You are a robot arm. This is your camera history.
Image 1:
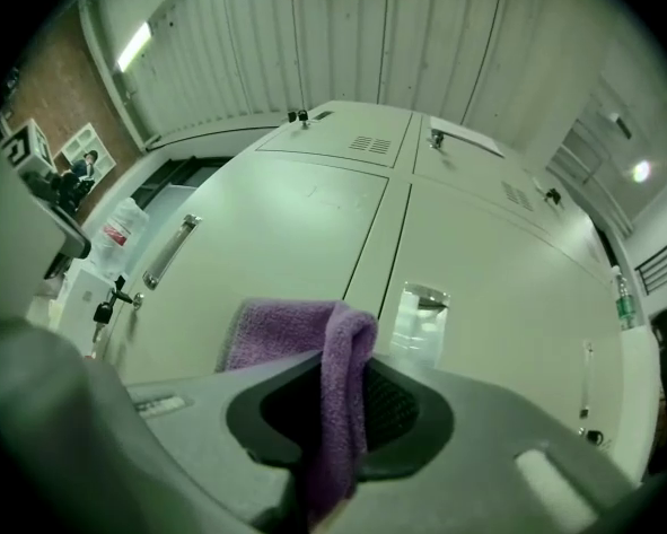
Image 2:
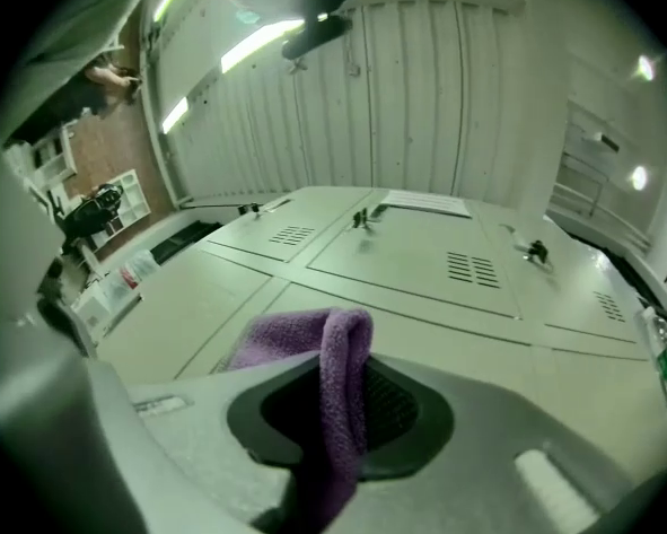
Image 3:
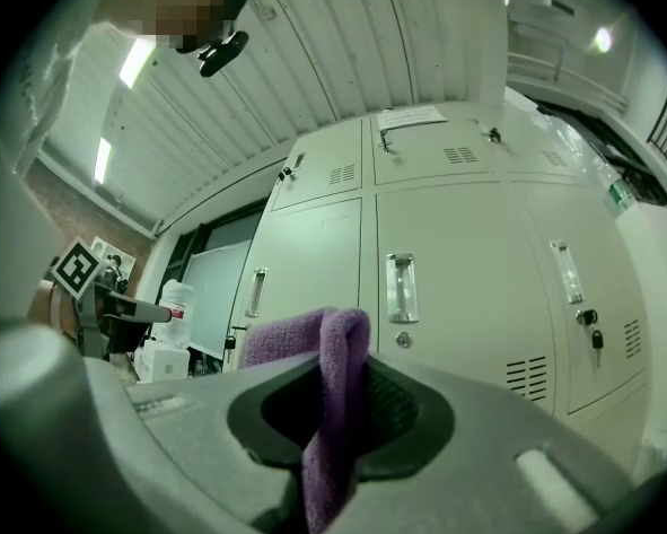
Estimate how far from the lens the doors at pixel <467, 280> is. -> Roughly 8.1 inches
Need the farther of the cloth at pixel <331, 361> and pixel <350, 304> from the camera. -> Pixel <350, 304>
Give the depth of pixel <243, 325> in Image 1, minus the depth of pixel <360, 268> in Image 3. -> -5.9 inches
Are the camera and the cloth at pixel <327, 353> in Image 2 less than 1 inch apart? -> No
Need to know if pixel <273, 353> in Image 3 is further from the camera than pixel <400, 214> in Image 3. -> No
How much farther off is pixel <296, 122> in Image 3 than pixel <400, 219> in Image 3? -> Roughly 44.6 inches
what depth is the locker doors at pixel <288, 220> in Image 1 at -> Roughly 7.1 inches
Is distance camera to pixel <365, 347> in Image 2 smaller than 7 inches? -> Yes
